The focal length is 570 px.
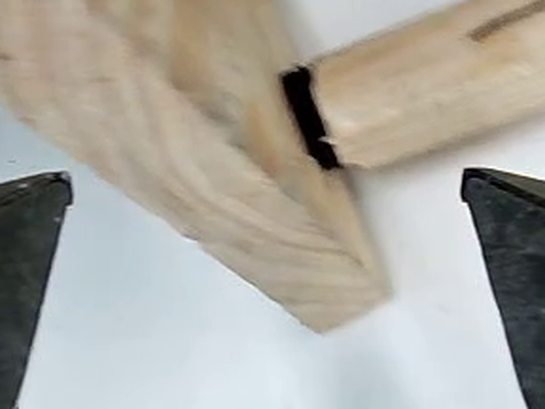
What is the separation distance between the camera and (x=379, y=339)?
153 mm

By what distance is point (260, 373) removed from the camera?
0.163 meters

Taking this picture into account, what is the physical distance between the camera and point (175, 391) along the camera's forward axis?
0.172m

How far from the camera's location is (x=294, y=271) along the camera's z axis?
0.146 meters

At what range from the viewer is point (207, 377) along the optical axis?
169mm

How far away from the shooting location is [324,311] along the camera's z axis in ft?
0.516

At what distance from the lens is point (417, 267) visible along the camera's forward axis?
6.22 inches

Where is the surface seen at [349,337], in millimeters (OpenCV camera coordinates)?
(20, 35, 157)

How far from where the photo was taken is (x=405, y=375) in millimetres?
145

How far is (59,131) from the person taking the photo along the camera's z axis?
0.340 ft
